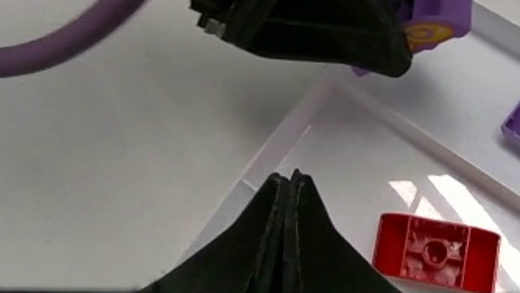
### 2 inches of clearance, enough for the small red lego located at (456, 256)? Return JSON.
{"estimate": true}

